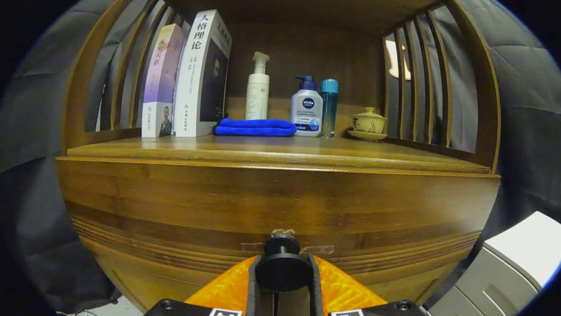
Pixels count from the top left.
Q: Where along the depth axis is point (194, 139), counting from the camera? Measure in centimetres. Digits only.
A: 25.6
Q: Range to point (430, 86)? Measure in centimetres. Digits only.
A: 28.2
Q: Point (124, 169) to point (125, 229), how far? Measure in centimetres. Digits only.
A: 7.3
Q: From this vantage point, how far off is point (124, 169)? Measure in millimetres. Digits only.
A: 144
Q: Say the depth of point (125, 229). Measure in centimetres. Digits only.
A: 15.2
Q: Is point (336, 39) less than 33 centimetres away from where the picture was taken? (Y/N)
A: N.
